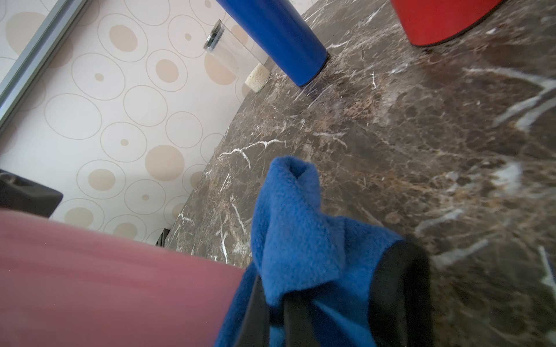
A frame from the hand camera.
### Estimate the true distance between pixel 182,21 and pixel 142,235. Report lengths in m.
Straight line: 0.606 m.

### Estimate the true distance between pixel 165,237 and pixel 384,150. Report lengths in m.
Straight line: 0.638 m.

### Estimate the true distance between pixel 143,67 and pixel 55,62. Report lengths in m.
Straight line: 0.175 m.

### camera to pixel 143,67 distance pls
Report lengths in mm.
Estimated at 533 mm.

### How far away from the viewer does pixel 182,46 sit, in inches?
Its depth is about 22.2 in.

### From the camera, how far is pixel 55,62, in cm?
It's 45.4 cm away.

